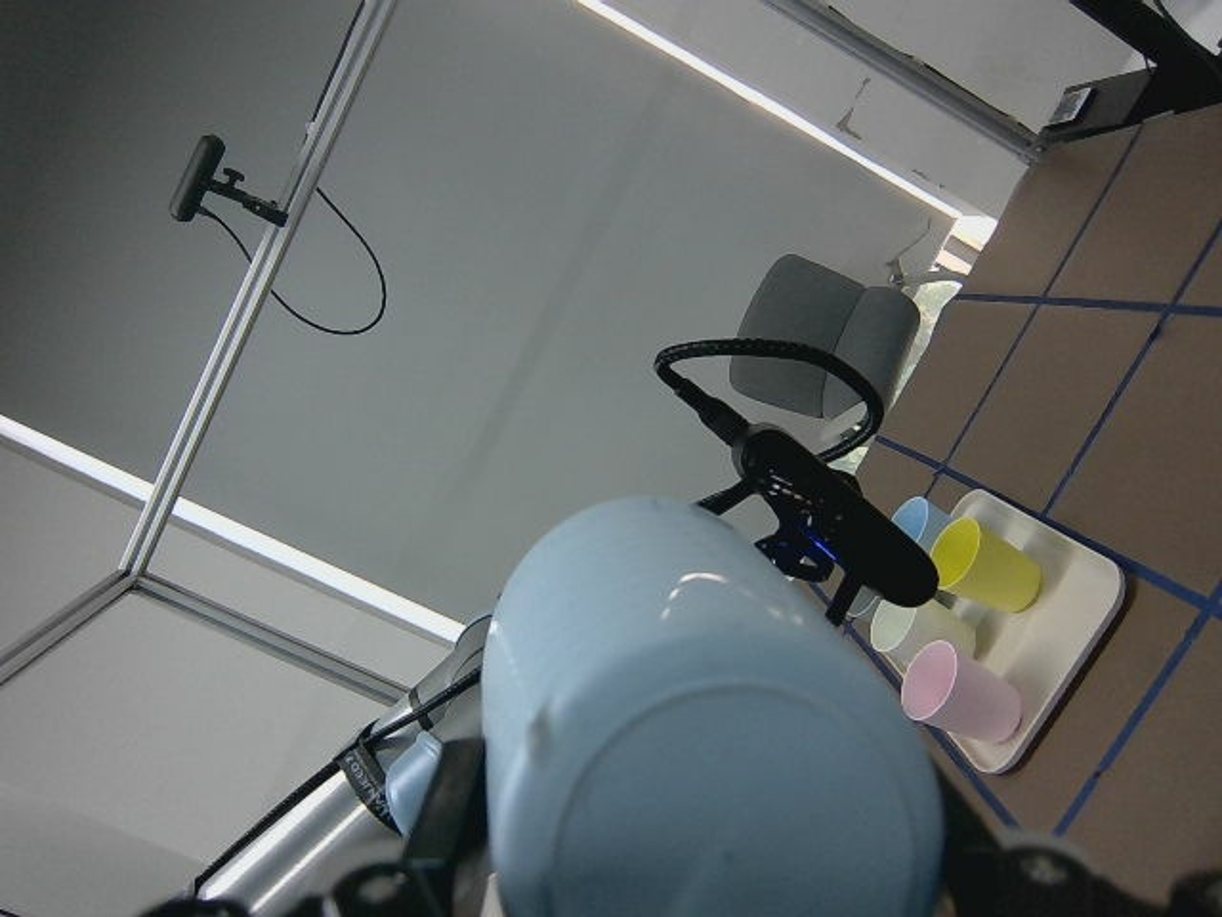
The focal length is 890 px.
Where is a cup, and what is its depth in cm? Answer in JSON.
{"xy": [957, 696], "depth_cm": 77.2}
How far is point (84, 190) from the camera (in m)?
2.254
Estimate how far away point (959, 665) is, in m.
0.783
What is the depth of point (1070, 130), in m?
1.230
